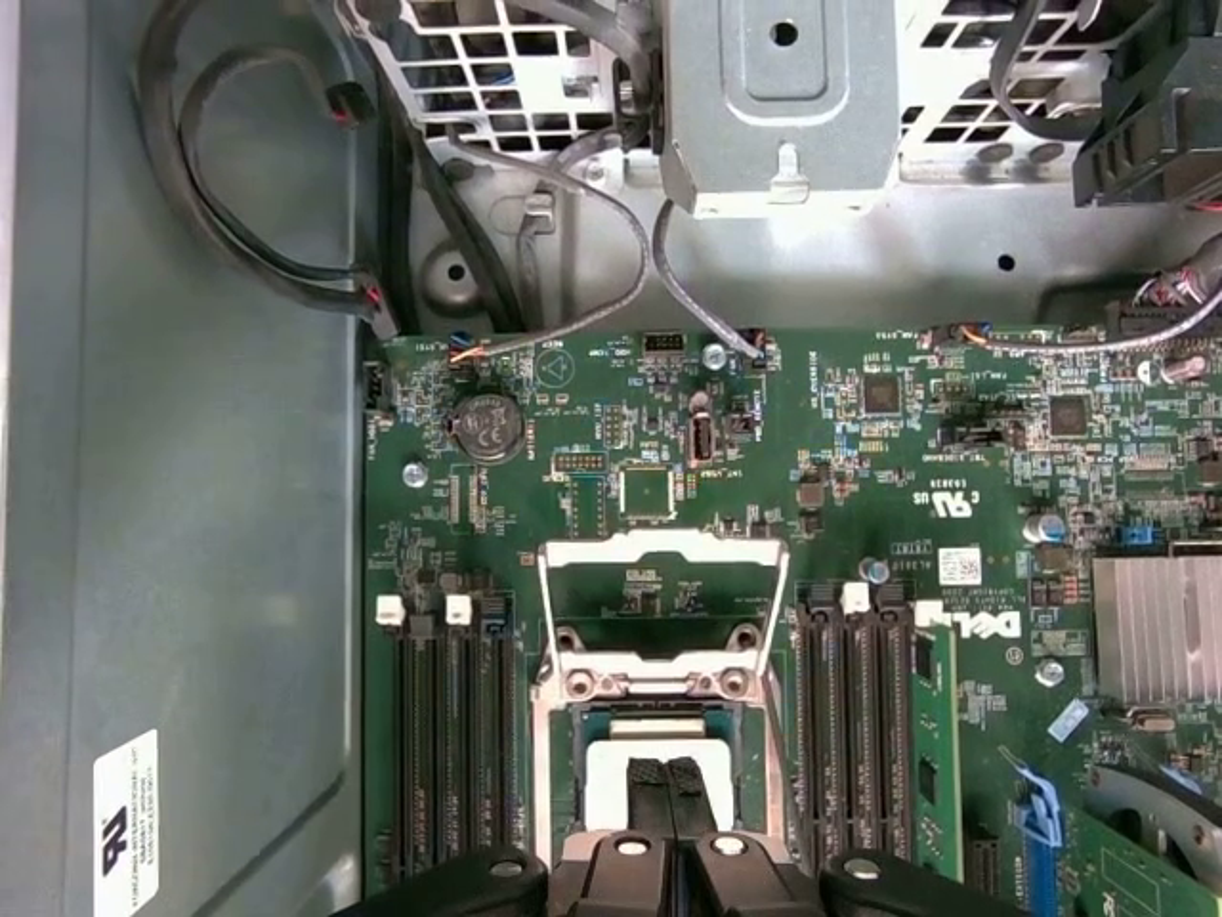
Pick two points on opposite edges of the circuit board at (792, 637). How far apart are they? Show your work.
True size ~ 15.7 cm
Endpoints: (792, 333), (792, 845)
Size in the image = 845 - 333 = 512 px
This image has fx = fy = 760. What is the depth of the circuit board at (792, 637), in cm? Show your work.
Distance = focal length * true size / size in the image = 760 * 15.7 / 512 = 23.3 cm
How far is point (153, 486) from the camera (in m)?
0.136
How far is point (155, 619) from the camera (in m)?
0.136
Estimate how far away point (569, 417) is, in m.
0.238
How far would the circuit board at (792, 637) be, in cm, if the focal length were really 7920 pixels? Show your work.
Distance = focal length * true size / size in the image = 7920 * 15.7 / 512 = 242.9 cm
